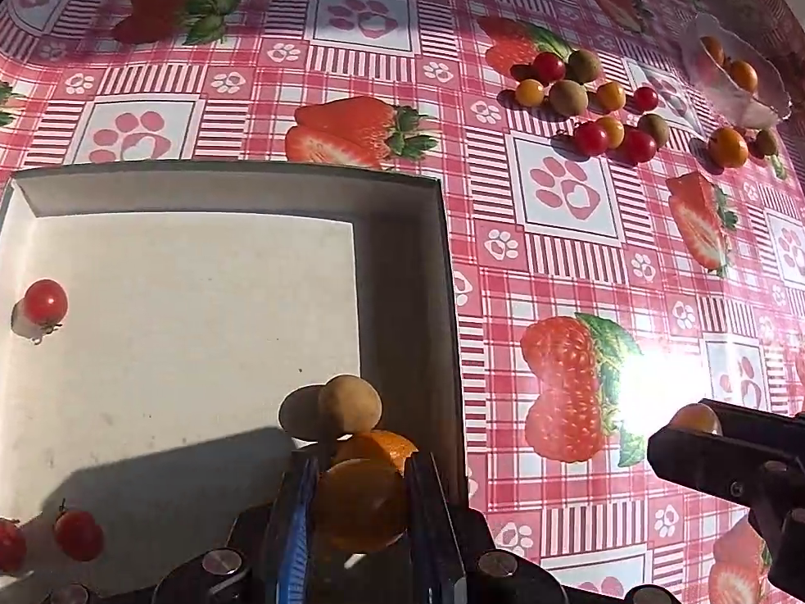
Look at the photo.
The true width of the tan fruit at (x=350, y=404) is 26 mm.
The nearer to the camera, of the tan fruit at (x=350, y=404) and the orange fruit at (x=359, y=507), is the orange fruit.
